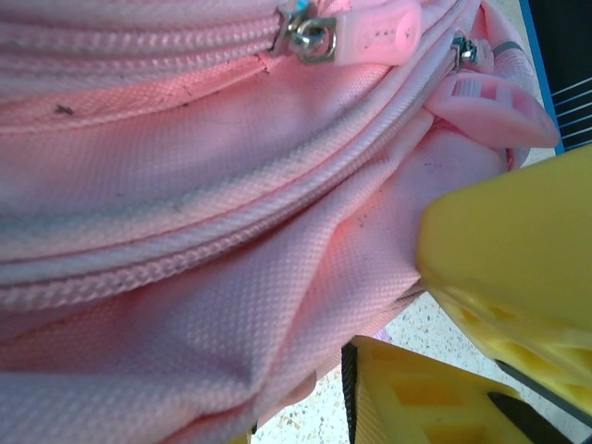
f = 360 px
Quick one: depth of the surface at (173, 258)?
Answer: approximately 0.071 metres
What distance separates the surface at (104, 255) from the camera?
Answer: approximately 0.065 metres
Could you estimate how far the surface at (167, 240) is from the camera?
Answer: approximately 0.070 metres
Straight-line distance, the surface at (284, 295) to the surface at (173, 258)?
Answer: approximately 0.023 metres
Please tell me the depth of the surface at (284, 295) as seen from the camera.
Answer: approximately 0.070 metres
Say the depth of the surface at (262, 331).
Answer: approximately 0.066 metres
